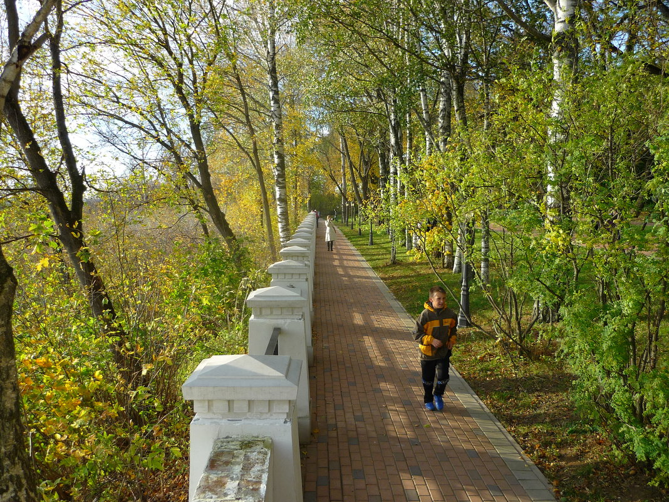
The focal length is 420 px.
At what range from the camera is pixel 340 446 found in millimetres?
4336

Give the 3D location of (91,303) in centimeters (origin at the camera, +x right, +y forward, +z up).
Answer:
(-333, 574, -72)

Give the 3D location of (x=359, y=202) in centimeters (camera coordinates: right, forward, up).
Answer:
(141, 2392, 276)

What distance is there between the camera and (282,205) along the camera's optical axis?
12.9 m

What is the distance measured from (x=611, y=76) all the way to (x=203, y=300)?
18.5ft

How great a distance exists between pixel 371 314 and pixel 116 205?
5.72 meters

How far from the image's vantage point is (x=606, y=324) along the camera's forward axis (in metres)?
3.81

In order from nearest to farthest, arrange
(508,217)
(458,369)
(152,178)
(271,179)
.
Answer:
(508,217) → (458,369) → (152,178) → (271,179)

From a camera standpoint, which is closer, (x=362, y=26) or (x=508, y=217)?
(x=508, y=217)

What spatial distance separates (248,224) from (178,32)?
61.7ft

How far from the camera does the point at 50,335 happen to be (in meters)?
4.16

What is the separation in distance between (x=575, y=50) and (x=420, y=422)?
5498mm

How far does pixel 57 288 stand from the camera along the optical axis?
19.1ft

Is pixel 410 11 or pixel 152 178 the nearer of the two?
pixel 152 178

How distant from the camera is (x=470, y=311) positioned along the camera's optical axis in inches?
371

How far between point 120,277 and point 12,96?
8.87 ft

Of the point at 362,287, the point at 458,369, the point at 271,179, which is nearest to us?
the point at 458,369

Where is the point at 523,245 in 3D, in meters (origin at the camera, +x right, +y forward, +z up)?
(2.37, 5.27, 0.07)

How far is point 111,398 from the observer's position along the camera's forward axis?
173 inches

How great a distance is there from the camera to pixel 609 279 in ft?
12.5

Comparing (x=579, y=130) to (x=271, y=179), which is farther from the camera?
(x=271, y=179)

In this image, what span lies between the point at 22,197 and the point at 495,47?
11.6 m

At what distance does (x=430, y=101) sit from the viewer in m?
18.8
